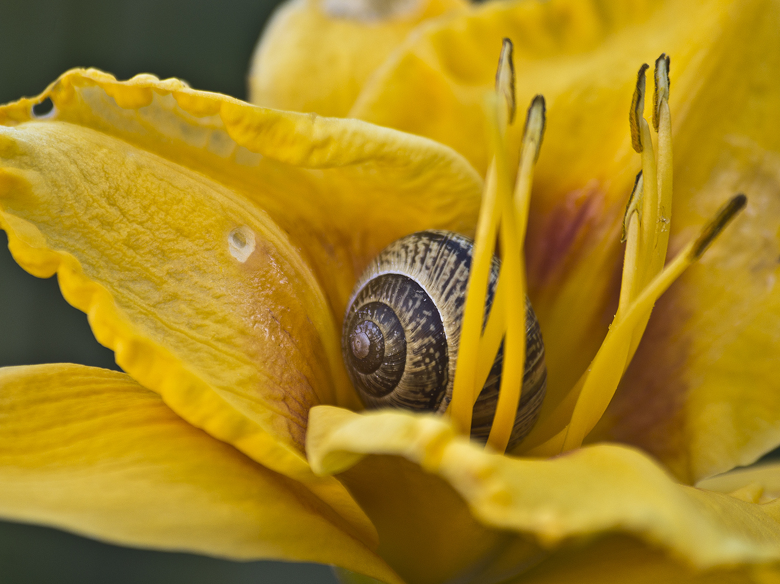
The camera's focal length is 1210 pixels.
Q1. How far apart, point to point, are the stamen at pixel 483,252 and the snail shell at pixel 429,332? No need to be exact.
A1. 12 millimeters

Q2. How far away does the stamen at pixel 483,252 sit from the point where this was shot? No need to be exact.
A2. 144 millimeters

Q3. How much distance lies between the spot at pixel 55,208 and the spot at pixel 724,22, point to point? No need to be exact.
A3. 101 millimeters

